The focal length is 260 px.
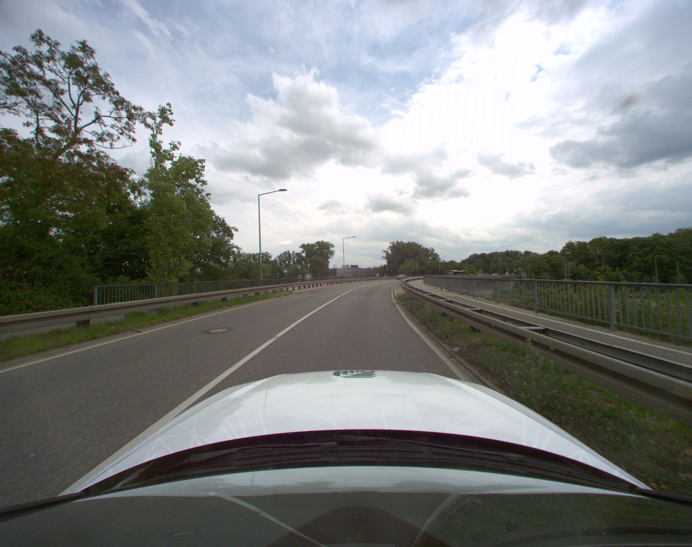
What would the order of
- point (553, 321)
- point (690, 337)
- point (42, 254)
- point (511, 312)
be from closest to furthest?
1. point (690, 337)
2. point (553, 321)
3. point (511, 312)
4. point (42, 254)

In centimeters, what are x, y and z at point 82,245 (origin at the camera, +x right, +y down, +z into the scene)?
(-1021, -98, 986)

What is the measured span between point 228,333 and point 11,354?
358 cm

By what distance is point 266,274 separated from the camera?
23719 mm

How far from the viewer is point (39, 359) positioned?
4.71 meters

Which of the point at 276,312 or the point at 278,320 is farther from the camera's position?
the point at 276,312

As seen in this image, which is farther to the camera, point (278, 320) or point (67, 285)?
point (67, 285)

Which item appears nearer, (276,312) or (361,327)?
(361,327)

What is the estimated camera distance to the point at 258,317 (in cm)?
927

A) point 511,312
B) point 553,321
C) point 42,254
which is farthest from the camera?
point 42,254

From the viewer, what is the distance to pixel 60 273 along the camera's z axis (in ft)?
30.9

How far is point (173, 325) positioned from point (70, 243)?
5943mm

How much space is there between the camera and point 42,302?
8.53 metres

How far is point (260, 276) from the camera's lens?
80.9 feet

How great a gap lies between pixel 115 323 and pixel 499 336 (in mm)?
9620

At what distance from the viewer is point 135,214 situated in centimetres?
1671

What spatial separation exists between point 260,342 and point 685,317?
7691 millimetres

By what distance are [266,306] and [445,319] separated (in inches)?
329

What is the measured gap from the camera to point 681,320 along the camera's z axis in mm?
4472

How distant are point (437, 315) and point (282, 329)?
461 centimetres

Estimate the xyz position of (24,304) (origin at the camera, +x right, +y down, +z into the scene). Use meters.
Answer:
(-10.29, 1.02, 8.17)

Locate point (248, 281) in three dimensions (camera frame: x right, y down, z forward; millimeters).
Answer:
(-7896, 741, 20014)

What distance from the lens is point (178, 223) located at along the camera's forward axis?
14.8 meters
